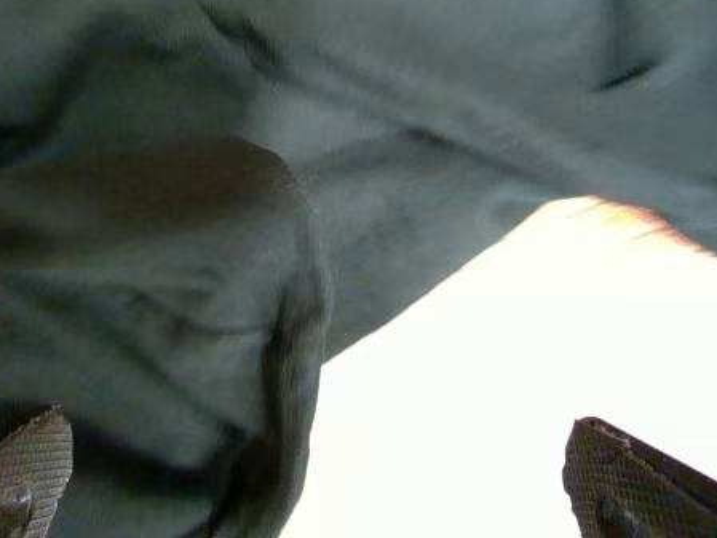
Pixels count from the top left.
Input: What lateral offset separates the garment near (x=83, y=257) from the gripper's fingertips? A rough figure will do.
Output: The side offset from the fingertips to the garment works out to 8 cm left.
